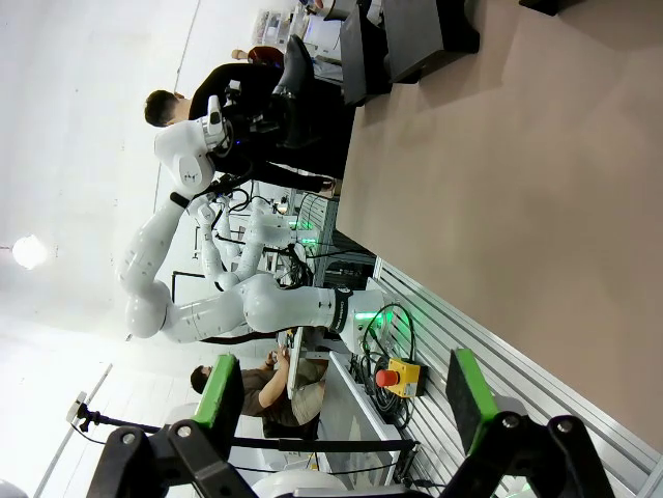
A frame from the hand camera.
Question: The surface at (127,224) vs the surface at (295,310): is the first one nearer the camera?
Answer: No.

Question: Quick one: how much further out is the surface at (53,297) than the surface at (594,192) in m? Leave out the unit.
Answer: 3.652

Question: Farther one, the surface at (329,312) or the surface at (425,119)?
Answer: surface at (329,312)

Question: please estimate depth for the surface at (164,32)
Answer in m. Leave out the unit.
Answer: 4.090

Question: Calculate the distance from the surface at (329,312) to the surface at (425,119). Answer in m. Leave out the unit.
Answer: 0.577

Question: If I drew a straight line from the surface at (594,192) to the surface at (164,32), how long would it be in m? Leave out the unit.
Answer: 5.467

